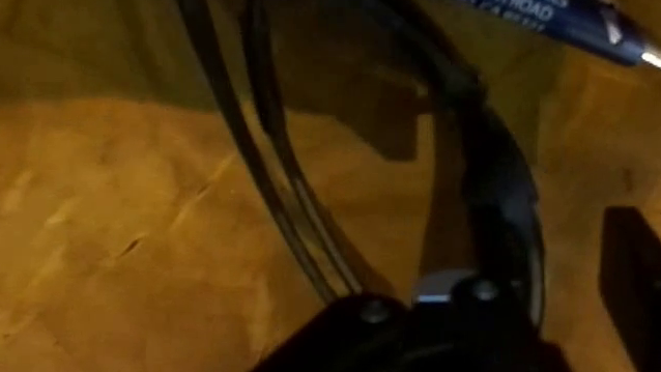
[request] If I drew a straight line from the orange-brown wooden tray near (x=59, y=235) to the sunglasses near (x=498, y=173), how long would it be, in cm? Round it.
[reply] 11 cm
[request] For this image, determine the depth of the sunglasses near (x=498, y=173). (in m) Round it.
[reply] 0.17 m
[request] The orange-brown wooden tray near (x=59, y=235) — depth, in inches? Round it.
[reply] 8 in
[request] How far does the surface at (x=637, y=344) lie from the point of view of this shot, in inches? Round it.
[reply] 5 in
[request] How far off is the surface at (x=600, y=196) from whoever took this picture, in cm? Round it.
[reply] 19 cm
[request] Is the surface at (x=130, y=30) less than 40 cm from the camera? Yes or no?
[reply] Yes
